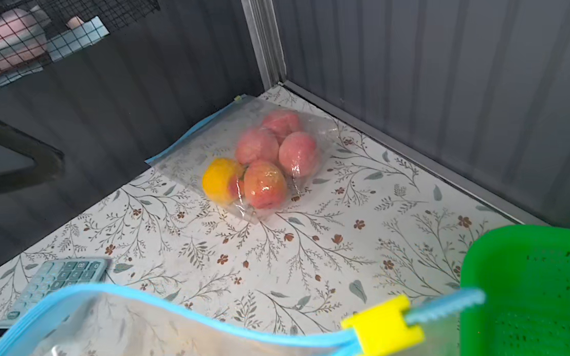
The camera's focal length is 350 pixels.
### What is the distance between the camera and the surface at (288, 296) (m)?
0.464m, roughly.

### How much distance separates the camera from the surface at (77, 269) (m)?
About 0.557m from the camera.

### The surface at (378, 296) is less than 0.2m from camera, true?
No.

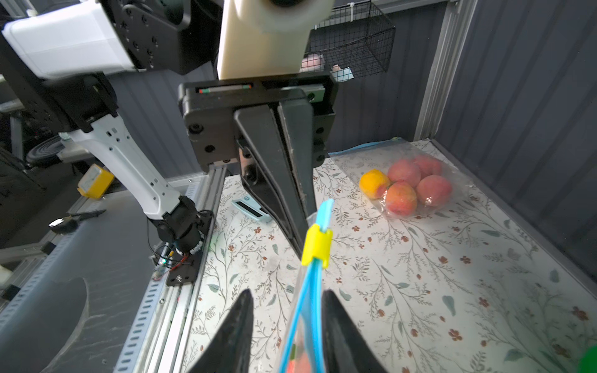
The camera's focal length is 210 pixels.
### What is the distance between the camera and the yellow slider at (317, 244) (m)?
0.088m, roughly.

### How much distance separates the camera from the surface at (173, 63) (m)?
About 0.167m from the camera.

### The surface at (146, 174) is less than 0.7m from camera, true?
Yes.

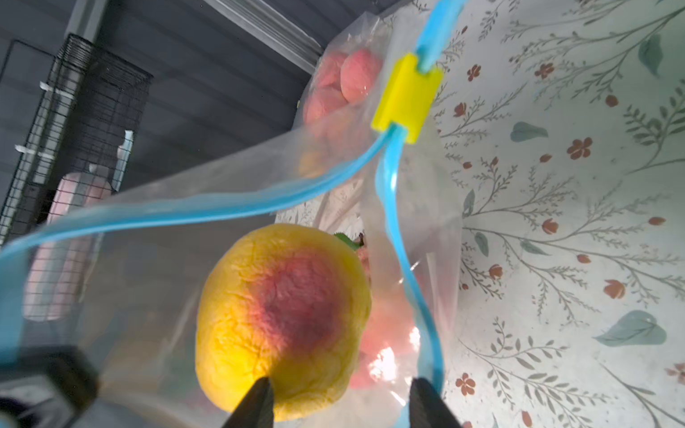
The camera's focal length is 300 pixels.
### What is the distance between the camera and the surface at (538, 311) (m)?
0.226m, roughly.

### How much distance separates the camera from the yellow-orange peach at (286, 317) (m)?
About 0.097m from the camera.

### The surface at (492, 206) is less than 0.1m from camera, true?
No.

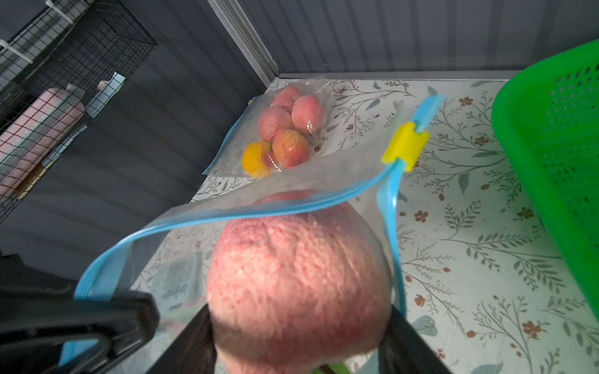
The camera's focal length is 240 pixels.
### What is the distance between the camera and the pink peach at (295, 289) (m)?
0.077m, roughly.

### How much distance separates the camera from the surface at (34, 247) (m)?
About 0.467m from the camera.

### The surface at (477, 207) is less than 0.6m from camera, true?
Yes.

